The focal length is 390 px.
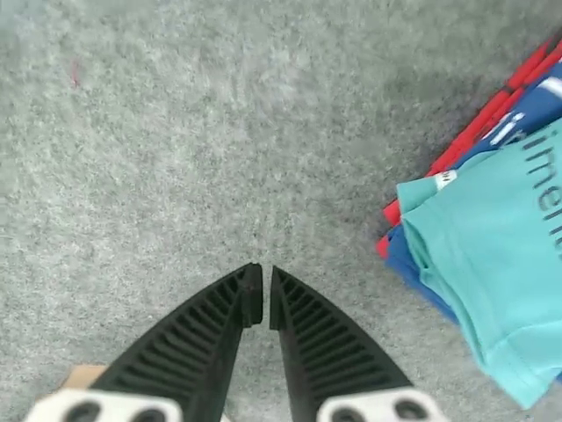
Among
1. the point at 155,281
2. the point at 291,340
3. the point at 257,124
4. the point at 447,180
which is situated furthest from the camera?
the point at 155,281

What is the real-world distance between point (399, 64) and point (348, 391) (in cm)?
17.6

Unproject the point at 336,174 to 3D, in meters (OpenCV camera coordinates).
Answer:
(0.027, -0.021, 0.228)

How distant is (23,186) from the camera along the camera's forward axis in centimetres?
22.6

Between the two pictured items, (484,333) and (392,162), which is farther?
(392,162)

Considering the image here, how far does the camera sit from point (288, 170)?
226 millimetres

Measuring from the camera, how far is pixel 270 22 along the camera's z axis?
20.0 centimetres

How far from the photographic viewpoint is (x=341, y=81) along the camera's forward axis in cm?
21.0

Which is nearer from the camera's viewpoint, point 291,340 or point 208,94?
point 291,340

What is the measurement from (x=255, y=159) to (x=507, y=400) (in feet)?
0.819

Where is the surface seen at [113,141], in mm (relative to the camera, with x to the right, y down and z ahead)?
(-97, -39, 219)

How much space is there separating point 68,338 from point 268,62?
0.703 ft

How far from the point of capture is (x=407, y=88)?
0.212 m

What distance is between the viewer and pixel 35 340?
10.14 inches

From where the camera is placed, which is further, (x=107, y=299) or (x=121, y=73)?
(x=107, y=299)

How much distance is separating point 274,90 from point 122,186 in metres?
0.102

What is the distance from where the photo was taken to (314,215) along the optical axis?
0.236 m

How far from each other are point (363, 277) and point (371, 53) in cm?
13.2

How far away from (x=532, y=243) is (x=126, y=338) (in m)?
0.243

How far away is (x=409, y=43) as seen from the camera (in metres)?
0.205

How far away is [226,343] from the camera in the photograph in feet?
0.333

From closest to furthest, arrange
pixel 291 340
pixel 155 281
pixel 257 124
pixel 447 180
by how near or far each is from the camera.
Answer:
pixel 291 340 → pixel 447 180 → pixel 257 124 → pixel 155 281

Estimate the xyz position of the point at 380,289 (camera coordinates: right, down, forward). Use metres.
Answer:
(0.058, 0.050, 0.254)
